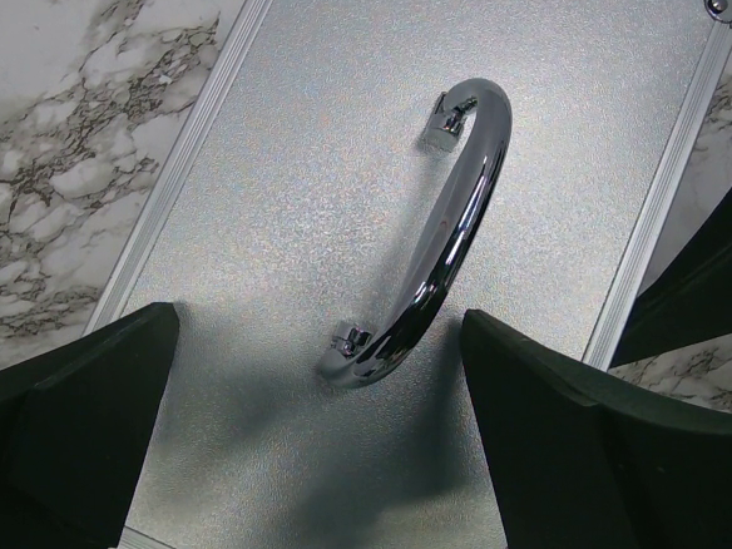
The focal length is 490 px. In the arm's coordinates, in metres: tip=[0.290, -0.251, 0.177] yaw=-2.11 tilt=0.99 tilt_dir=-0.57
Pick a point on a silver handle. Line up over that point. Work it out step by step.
Silver handle: pixel (357, 360)
Where the gripper would land: (313, 322)
Gap right in the image ≈ 0.011 m
Gap up in the image ≈ -0.009 m
Image right, in the arm's axes = (cos(yaw), sin(yaw)) = (cos(-2.11), sin(-2.11)) = (-0.513, -0.858)
Image up, in the arm's axes = (-sin(yaw), cos(yaw)) = (0.858, -0.513)
Move = gap right * image right + gap up * image up = 0.011 * (-0.513, -0.858) + (-0.009) * (0.858, -0.513) = (-0.013, -0.005) m
Target = tip + move = (0.290, -0.251) + (-0.013, -0.005) = (0.277, -0.256) m
Length of the move = sqrt((-0.013)^2 + (-0.005)^2) = 0.014 m
Lined up already (within 0.02 m)? 0.014 < 0.02, so yes
